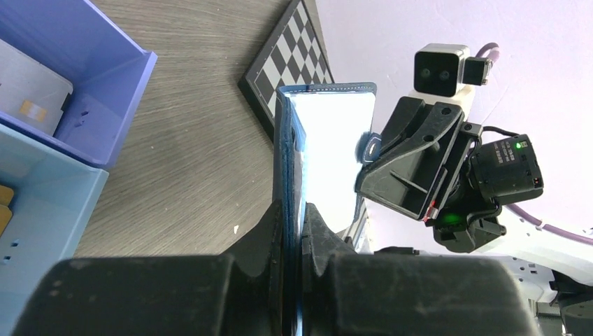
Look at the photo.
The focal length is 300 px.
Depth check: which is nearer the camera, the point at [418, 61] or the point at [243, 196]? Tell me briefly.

The point at [418, 61].

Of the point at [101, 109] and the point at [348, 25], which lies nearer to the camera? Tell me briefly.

The point at [101, 109], by the look of it.

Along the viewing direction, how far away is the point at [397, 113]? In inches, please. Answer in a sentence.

It's roughly 10.7 in from the lens.

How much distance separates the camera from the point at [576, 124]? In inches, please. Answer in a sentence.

The depth is 24.2 in.

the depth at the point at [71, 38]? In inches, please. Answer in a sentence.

That's 6.5 in.

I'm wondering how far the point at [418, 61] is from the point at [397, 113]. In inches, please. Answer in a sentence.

It comes to 2.3 in.

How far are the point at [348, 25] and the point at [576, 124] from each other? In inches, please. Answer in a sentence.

That's roughly 20.7 in.

